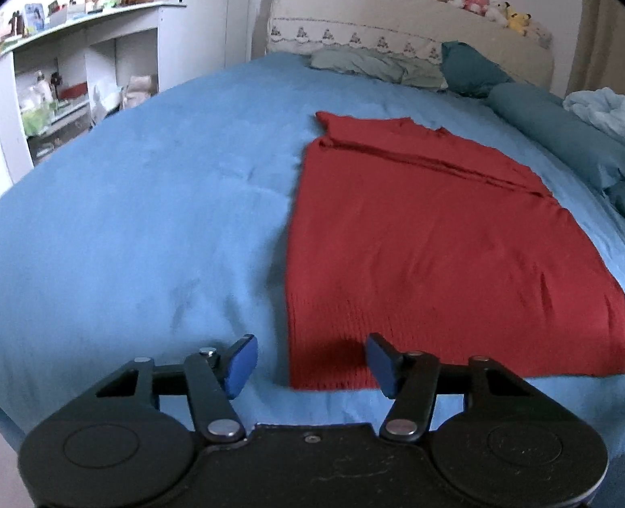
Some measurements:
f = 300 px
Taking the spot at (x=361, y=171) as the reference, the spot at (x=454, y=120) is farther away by 15.2in.
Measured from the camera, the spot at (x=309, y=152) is 14.3in away.
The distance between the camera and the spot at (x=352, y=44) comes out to 54.1in.
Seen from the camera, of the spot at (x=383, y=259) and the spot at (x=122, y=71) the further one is the spot at (x=122, y=71).
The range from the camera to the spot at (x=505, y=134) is 29.7in.
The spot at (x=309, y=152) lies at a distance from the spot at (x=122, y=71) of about 44.3in.
